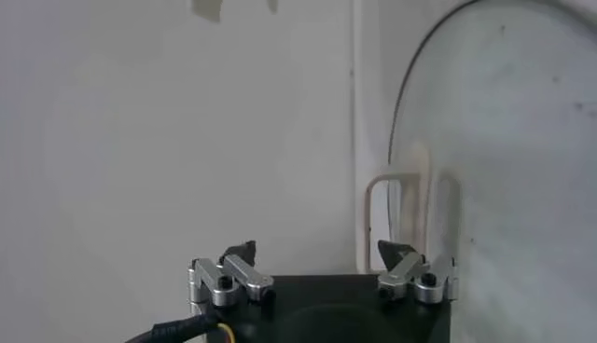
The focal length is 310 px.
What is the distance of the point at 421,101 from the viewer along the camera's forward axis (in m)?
0.264

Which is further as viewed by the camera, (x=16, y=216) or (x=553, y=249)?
(x=16, y=216)

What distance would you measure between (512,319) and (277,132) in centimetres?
47.5

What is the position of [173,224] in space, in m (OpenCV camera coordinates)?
(-0.265, 0.102, 0.629)

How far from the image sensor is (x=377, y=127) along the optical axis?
421 millimetres

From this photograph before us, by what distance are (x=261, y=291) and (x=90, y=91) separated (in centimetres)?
58.5

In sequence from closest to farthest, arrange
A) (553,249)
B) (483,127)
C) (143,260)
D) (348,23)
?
(553,249)
(483,127)
(348,23)
(143,260)

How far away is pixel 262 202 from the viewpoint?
0.620 metres

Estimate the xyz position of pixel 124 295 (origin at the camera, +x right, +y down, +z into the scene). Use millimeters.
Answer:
(-389, 267, 667)

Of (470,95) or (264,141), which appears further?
(264,141)

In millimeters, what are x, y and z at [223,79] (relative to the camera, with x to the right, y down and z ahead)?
(-143, -174, 561)

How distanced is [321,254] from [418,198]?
391 millimetres

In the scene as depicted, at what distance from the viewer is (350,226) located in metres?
0.633

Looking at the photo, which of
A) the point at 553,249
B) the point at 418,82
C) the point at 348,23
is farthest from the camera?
the point at 348,23

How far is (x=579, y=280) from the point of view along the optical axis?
0.129 m

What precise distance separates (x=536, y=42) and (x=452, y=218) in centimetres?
12.8

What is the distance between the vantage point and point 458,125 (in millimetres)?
213

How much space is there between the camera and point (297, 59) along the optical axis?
55.4 cm

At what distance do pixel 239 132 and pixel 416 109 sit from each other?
1.256 feet

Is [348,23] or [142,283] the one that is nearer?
[348,23]

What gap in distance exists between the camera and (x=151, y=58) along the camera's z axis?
1.794ft

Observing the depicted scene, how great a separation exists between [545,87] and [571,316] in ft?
0.339

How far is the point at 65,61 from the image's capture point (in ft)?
1.772
